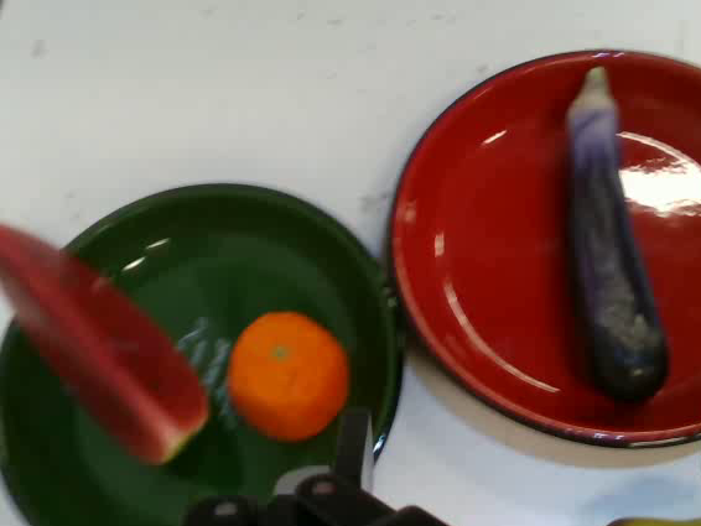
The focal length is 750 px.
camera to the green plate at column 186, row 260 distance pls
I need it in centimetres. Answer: About 45.7 centimetres.
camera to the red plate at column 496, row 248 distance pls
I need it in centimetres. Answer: About 44.6 centimetres.
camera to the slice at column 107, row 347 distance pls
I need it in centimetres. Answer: About 36.8 centimetres.
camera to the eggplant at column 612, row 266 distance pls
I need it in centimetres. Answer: About 39.6 centimetres.
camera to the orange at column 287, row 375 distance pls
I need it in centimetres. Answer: About 37.9 centimetres.
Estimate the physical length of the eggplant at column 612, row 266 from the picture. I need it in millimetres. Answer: Probably 177 millimetres.
